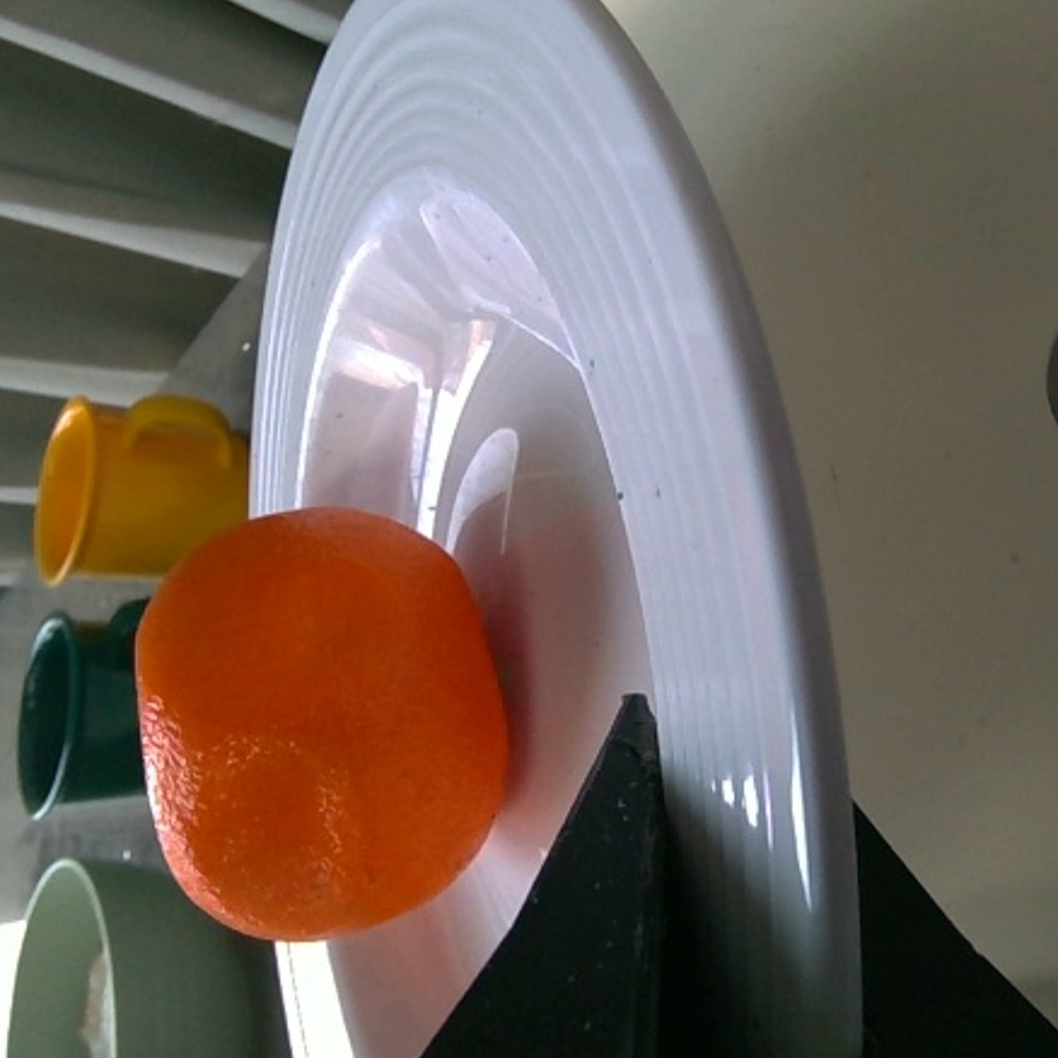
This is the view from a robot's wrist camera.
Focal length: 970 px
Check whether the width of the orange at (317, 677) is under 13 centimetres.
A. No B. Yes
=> B
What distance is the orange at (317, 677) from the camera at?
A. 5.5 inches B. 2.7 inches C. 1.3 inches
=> A
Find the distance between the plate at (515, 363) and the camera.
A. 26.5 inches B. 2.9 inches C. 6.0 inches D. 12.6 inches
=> C
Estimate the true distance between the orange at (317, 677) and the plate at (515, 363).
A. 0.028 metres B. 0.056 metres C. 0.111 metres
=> B
